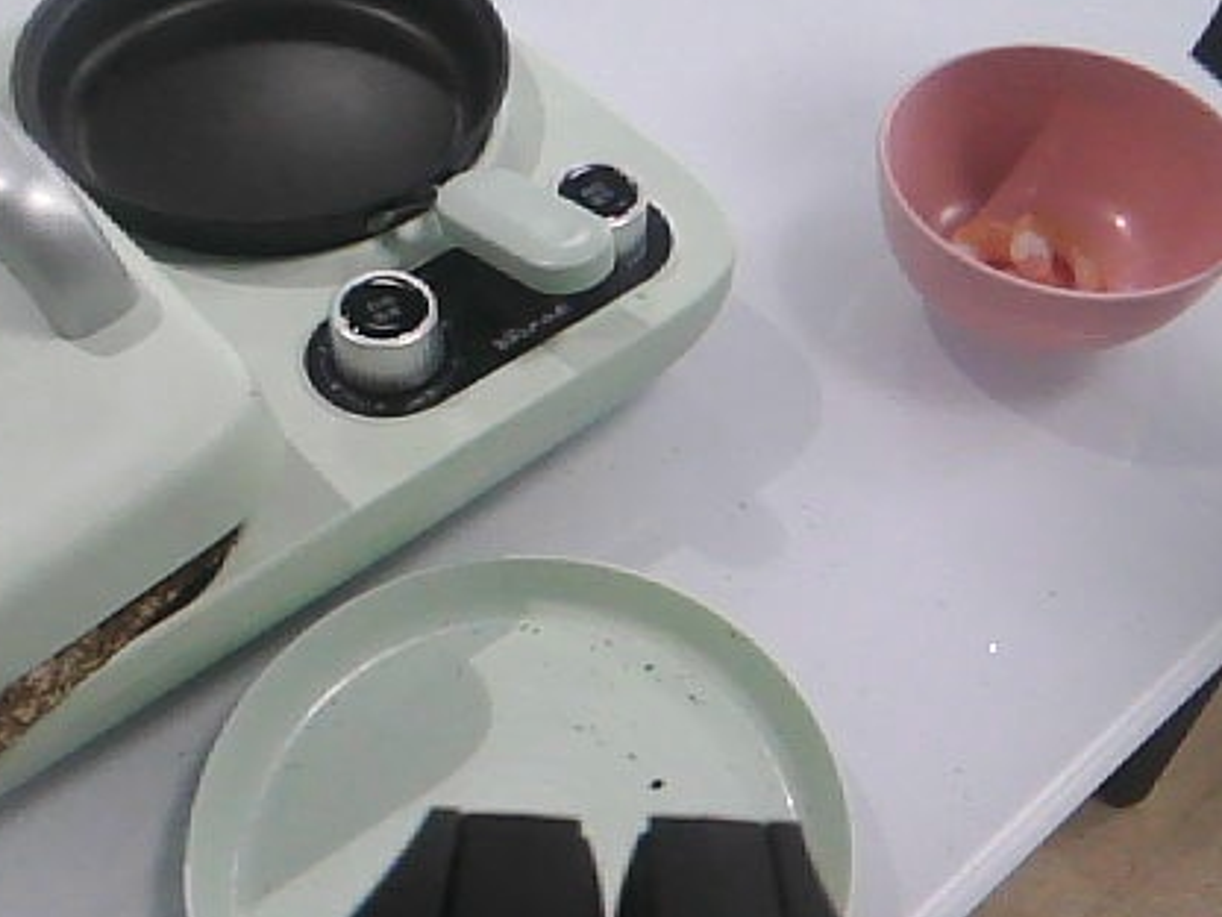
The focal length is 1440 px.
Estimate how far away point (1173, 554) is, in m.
0.495
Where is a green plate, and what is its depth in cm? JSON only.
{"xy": [530, 689], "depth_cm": 44.7}
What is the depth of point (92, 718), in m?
0.393
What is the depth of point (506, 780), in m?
0.429
